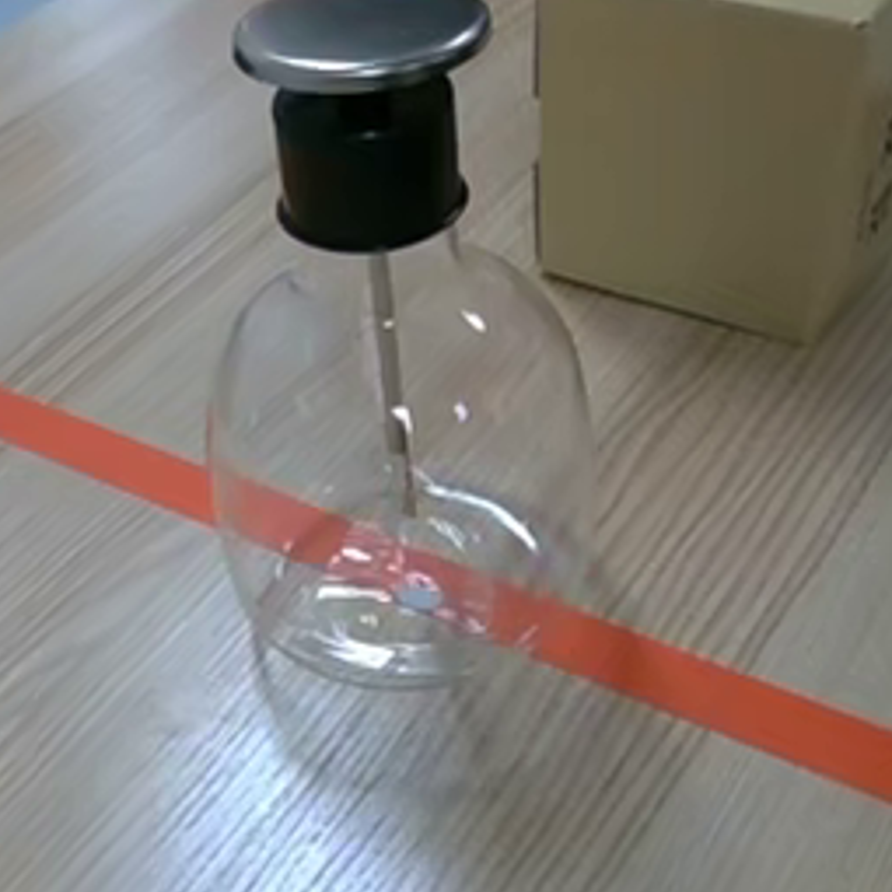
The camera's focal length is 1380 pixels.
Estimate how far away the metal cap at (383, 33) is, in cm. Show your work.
Actual size ≈ 4.8 cm
Edge pixels: (236, 33), (487, 33)
Apparent size = 487 - 236 = 251 px
Depth = focal length × actual size / apparent size = 1380 × 4.8 / 251 = 26.4 cm
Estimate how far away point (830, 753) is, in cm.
32.4
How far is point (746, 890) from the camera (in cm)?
30.1
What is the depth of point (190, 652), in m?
0.366
